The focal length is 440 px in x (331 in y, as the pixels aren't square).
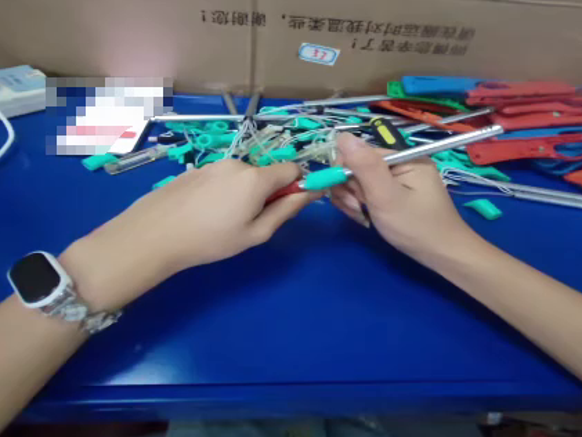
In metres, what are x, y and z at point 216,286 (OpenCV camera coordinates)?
(-0.050, 0.058, 0.320)

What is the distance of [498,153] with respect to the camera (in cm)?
42.9

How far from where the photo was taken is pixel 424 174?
0.910 ft

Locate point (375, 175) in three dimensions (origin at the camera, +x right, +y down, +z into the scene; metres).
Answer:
(0.052, -0.035, 0.265)

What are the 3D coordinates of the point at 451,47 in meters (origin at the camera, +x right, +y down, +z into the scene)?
(0.176, -0.246, 0.443)

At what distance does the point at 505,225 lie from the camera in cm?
39.3

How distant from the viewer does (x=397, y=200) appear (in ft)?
0.888

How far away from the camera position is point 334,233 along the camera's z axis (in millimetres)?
329

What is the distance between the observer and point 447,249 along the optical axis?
0.275 metres

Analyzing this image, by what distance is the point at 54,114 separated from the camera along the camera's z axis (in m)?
0.473

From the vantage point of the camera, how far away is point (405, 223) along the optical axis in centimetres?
27.3

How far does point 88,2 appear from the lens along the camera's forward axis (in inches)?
15.38
